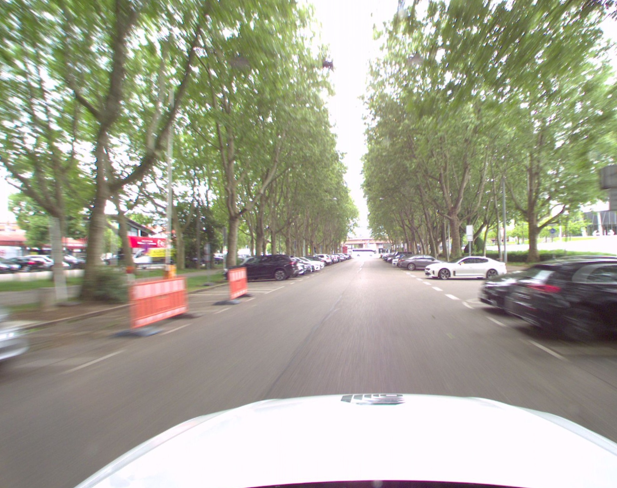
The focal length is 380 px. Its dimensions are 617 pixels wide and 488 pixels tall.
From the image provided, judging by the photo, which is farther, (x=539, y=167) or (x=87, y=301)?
(x=539, y=167)

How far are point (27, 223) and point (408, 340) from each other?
167 ft

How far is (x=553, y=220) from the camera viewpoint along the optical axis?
103 ft

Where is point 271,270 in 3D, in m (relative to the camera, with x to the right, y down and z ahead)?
(-2.09, 1.66, 24.28)

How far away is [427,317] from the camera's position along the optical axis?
8.57 metres

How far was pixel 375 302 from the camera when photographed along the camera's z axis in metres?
11.3

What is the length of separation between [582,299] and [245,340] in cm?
592

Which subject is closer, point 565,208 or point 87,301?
point 87,301

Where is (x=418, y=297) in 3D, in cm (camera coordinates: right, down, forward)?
(375, 180, 1233)

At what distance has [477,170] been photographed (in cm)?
4947

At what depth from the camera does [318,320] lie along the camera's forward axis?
873cm

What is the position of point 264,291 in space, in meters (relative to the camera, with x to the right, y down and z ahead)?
(-1.80, 2.05, 17.05)

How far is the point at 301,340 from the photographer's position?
6823 millimetres

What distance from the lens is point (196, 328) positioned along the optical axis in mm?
8792

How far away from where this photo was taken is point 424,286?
16.5 m

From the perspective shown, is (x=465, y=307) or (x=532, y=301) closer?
(x=532, y=301)

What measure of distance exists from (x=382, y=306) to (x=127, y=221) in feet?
83.3

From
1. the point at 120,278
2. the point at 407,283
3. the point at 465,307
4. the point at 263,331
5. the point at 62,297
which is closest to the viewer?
the point at 263,331

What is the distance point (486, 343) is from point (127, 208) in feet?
95.1

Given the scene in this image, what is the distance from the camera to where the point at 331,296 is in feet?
44.8

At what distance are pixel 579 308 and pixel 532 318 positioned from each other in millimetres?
759

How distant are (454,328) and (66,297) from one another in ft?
55.2

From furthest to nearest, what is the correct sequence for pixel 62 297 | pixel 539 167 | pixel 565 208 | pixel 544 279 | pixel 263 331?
1. pixel 565 208
2. pixel 539 167
3. pixel 62 297
4. pixel 263 331
5. pixel 544 279
